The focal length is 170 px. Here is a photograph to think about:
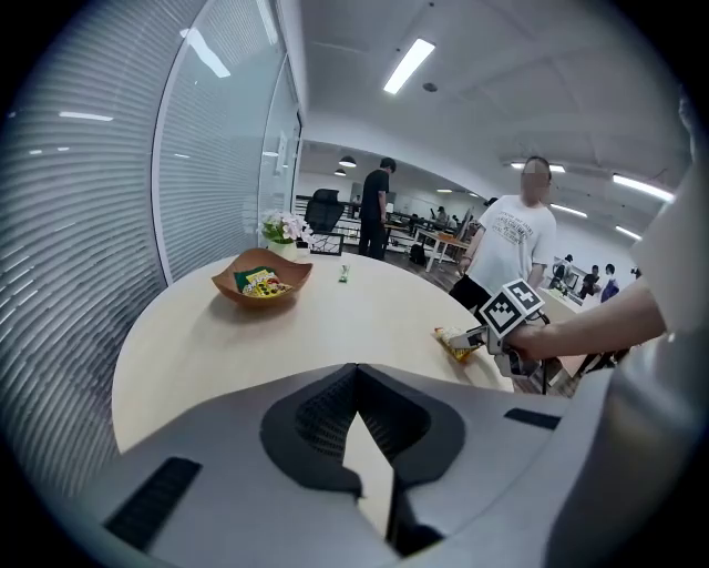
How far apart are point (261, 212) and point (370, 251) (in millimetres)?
1599

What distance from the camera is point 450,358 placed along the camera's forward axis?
0.33m

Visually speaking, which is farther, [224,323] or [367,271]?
[367,271]

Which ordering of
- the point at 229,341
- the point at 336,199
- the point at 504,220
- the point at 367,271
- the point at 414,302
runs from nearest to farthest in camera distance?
the point at 229,341 < the point at 414,302 < the point at 367,271 < the point at 504,220 < the point at 336,199

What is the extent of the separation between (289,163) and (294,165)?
528mm

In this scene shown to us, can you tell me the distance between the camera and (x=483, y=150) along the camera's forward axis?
2768 mm

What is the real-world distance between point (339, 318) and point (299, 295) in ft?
0.46

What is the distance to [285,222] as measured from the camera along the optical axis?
1.809 ft

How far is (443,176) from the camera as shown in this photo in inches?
124.43

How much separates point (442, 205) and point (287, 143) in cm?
426.5

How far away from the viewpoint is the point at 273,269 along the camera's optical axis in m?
0.47

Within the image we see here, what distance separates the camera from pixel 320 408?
69 millimetres

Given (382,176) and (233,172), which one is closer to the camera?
(233,172)

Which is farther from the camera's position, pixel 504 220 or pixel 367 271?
pixel 504 220

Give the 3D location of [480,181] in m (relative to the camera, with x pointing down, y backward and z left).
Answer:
(-2.619, -3.227, -3.156)

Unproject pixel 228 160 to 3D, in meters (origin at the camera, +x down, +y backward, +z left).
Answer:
(-0.706, -0.679, 0.710)

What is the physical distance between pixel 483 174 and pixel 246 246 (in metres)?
5.17

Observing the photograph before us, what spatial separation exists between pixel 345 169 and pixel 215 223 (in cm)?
375.5

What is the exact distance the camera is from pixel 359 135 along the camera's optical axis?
2.59 meters

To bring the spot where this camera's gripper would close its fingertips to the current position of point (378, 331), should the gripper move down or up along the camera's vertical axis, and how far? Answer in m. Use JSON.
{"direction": "down", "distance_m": 0.053}

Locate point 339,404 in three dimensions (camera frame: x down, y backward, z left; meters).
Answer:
(0.068, -0.083, 0.009)

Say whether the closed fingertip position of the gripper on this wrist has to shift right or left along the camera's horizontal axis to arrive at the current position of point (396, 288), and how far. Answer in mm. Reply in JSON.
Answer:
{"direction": "right", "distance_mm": 140}

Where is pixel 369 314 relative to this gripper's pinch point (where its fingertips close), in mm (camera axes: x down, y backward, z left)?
(23, -321, -30)

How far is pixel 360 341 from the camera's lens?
343 mm

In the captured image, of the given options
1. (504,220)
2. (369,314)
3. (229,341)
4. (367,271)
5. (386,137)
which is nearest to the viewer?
(229,341)

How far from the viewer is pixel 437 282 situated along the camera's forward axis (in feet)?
9.40

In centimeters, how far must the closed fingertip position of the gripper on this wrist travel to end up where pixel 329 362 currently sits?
19.8
